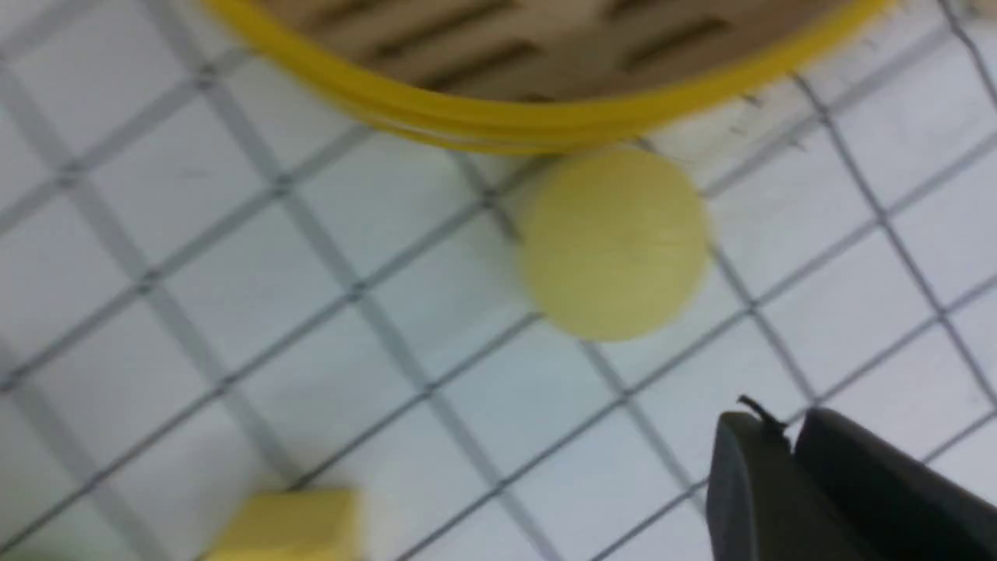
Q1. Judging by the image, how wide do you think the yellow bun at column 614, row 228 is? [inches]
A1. Best guess: 2.1 in.

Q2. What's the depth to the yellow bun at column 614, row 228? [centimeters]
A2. It's about 20.3 cm away.

